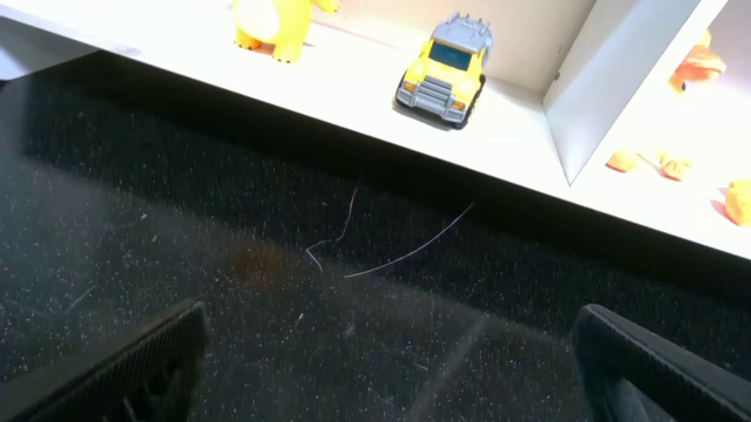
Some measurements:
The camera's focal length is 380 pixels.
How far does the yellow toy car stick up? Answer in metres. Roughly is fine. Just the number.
0.06
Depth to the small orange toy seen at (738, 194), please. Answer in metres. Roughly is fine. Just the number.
0.30
